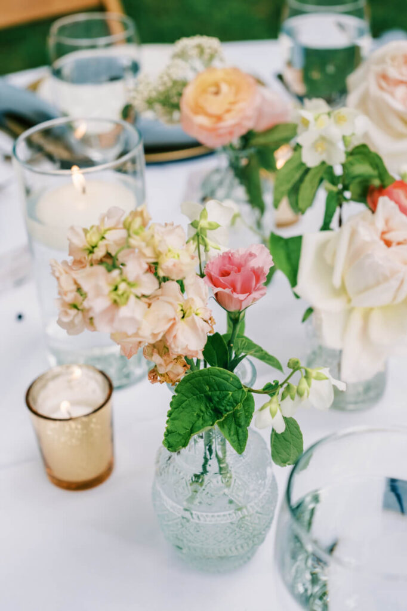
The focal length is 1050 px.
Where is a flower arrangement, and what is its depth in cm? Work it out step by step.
Location: (181, 322)
Opposite edges: (91, 227), (301, 439)
Size in pixels = sqrt((301 - 91)^2 + (439 - 227)^2) = 298 px
Actual size: about 14.9 cm
Distance from the camera = focal length * actual size / size in pixels = 1050 * 14.9 / 298 = 52.5 cm
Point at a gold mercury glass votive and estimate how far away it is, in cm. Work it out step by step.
Location: (73, 425)
Opposite edges: (66, 364), (82, 489)
Size in pixels = sqrt((82 - 66)^2 + (489 - 364)^2) = 126 px
Actual size: about 8.2 cm
Distance from the camera = focal length * actual size / size in pixels = 1050 * 8.2 / 126 = 68.3 cm
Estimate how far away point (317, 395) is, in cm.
54.7
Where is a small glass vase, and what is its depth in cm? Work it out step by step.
Location: (215, 496)
Opposite edges: (202, 569), (244, 358)
Size in pixels = sqrt((244 - 202)^2 + (569 - 358)^2) = 215 px
Actual size: about 12.7 cm
Distance from the camera = focal length * actual size / size in pixels = 1050 * 12.7 / 215 = 62.0 cm
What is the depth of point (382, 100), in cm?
72.7
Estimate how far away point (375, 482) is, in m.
0.59
